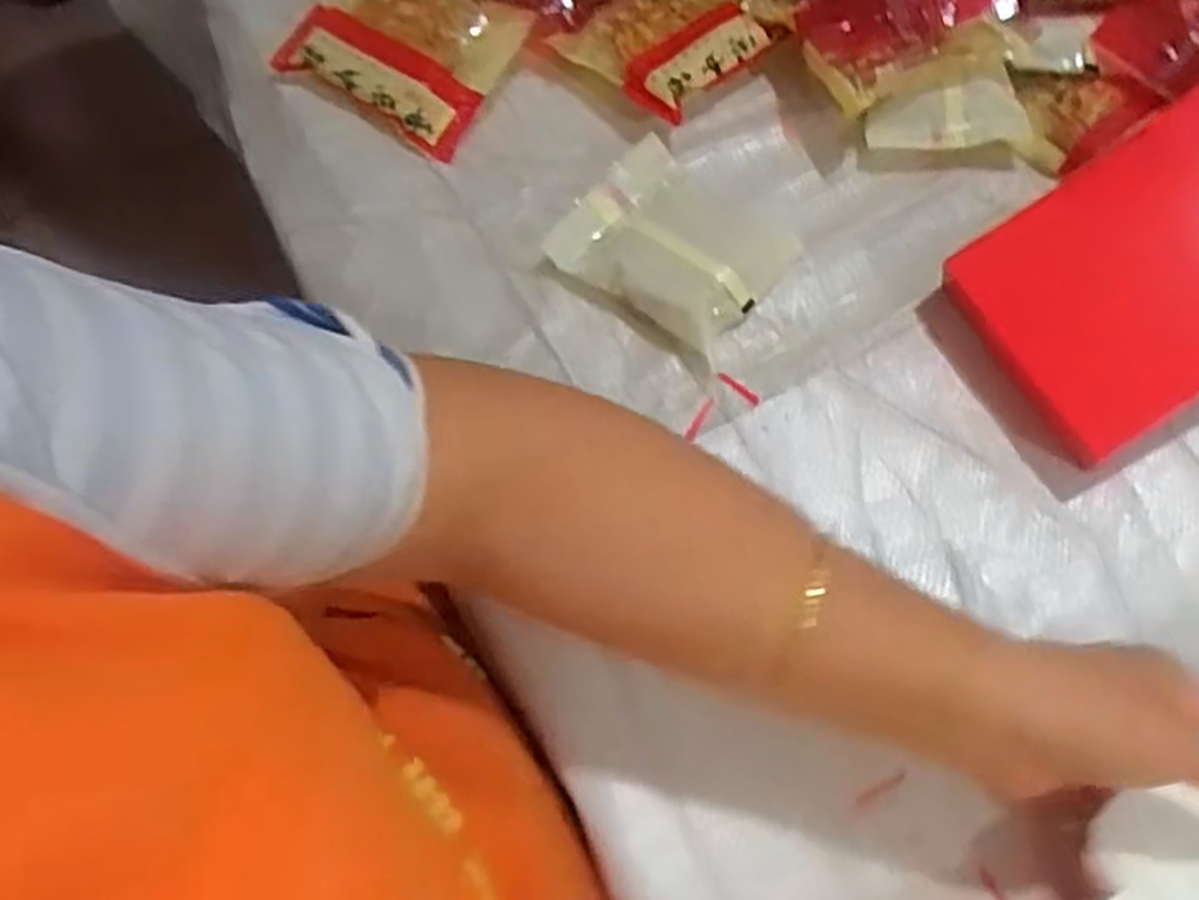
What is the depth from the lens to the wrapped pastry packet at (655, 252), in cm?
56.9
